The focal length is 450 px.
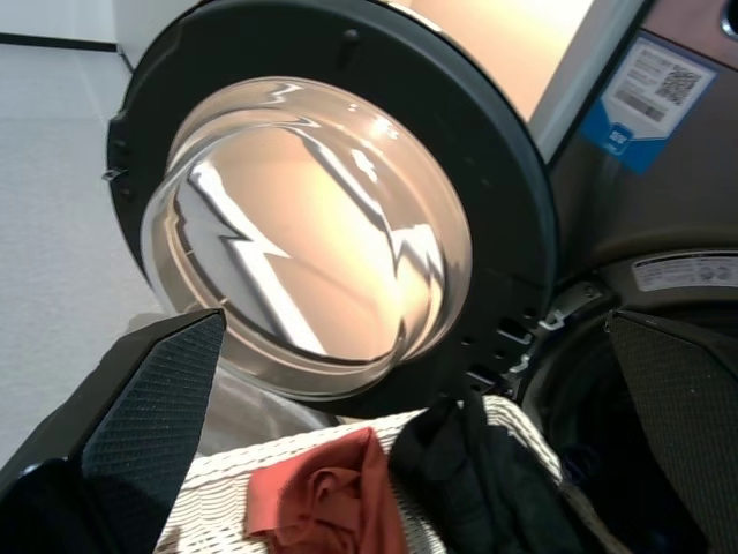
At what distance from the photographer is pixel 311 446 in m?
0.34

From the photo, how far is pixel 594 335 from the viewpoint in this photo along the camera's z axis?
378 mm

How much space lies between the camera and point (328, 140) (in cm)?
31.3

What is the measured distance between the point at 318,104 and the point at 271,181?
0.07 m

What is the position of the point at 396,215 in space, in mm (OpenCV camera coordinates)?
(23, -49, 335)

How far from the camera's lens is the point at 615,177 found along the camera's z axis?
328 mm

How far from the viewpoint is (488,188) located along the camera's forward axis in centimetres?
32.4

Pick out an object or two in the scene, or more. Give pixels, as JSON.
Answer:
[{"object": "porthole door", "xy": [311, 208]}]

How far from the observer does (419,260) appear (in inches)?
14.00

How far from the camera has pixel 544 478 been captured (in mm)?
397

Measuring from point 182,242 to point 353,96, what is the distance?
0.22 metres

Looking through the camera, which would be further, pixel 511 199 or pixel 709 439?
pixel 511 199

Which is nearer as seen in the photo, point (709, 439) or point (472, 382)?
point (709, 439)

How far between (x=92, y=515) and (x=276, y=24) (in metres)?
0.30

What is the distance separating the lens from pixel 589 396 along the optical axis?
396mm

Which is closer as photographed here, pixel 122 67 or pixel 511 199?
pixel 511 199

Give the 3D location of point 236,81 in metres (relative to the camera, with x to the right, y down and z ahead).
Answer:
(-0.094, -0.147, 0.329)

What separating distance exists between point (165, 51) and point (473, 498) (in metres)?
0.41
